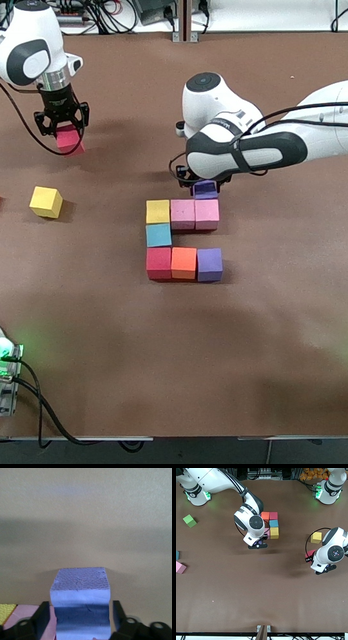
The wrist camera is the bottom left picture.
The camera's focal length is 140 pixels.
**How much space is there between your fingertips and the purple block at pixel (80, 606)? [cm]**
Distance is 3.2 cm.

